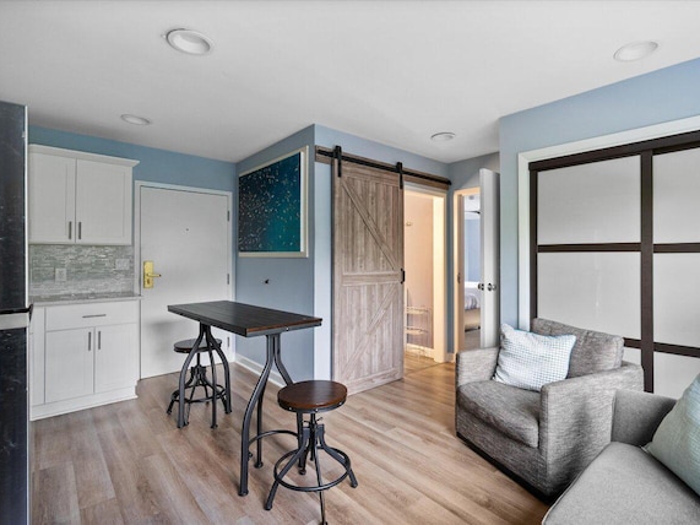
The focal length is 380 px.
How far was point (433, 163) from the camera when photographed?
175 inches

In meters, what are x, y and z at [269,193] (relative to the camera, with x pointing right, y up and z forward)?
(-0.84, 0.72, 4.03)

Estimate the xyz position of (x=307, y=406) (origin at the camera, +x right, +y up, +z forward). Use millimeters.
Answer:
(-199, -680, 1813)

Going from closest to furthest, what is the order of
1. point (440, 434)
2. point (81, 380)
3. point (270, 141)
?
point (440, 434) → point (81, 380) → point (270, 141)

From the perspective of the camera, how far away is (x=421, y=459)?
2.37m

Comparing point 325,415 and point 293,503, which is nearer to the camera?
point 293,503

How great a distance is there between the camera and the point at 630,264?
246 centimetres

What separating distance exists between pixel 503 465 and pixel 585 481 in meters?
0.95

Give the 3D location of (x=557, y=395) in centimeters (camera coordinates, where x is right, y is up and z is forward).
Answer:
(105, -67, 188)

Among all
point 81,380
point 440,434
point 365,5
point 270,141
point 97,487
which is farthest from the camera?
point 270,141

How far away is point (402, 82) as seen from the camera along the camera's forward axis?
255cm

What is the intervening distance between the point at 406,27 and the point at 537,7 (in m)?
0.62

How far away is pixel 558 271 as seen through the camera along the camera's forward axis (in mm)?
2798

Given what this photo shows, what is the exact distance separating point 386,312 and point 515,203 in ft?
5.47

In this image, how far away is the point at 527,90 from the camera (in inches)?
102

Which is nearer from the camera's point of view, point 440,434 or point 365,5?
point 365,5

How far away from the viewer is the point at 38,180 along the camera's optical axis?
3.31 meters

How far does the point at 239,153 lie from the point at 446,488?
3823 millimetres

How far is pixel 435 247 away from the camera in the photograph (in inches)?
181

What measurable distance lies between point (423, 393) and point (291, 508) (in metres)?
1.93

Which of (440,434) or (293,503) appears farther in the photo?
(440,434)

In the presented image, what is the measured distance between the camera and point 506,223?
3057mm

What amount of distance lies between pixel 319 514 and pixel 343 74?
2504mm
